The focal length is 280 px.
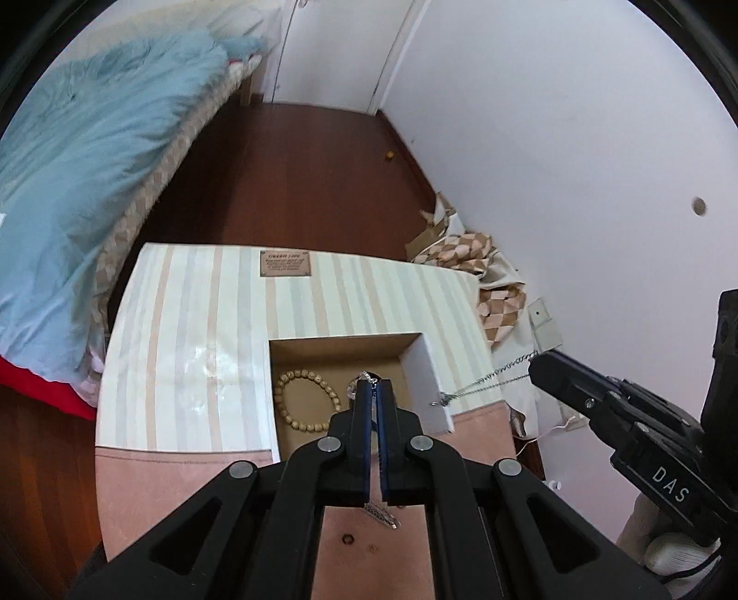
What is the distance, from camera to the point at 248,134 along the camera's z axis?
1320 mm

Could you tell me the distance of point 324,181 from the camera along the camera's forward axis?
1.26 m

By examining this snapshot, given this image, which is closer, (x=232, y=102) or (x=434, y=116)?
(x=434, y=116)

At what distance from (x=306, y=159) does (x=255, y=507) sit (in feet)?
5.14

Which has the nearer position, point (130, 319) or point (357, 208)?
point (130, 319)

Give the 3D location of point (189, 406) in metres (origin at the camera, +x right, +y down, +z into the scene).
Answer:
(-0.204, 0.105, 0.258)

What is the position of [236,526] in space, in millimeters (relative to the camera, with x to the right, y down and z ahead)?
(-31, 49, 46)

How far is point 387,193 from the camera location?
1.36m

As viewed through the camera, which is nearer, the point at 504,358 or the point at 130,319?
the point at 130,319

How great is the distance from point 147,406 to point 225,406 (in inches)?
3.99

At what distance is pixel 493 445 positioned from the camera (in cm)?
35.0

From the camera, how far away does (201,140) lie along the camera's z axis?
3.863 feet

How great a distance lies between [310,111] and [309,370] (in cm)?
213.4

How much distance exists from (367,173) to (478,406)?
4.526 feet

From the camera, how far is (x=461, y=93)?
1.03 meters

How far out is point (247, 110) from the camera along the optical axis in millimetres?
1498

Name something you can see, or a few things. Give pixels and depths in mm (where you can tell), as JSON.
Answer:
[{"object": "open cardboard box", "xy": [341, 344], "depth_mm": 301}, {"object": "silver chain necklace", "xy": [489, 380]}, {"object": "wooden bead bracelet", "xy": [306, 401]}]

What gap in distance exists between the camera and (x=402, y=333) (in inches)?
12.34
